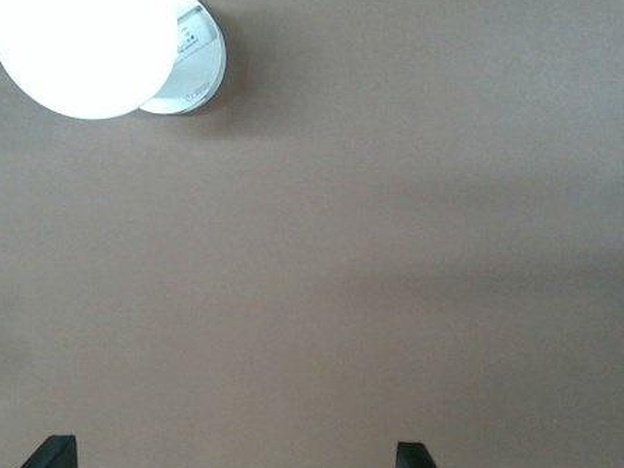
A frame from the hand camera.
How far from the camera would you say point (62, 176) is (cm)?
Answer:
57.9 cm.
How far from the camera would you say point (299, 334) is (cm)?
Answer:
62.1 cm.
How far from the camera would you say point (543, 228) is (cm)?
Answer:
60.9 cm.
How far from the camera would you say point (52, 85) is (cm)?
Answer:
34.4 cm.
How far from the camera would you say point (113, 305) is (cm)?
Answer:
60.7 cm.
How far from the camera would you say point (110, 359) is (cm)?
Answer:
61.9 cm.
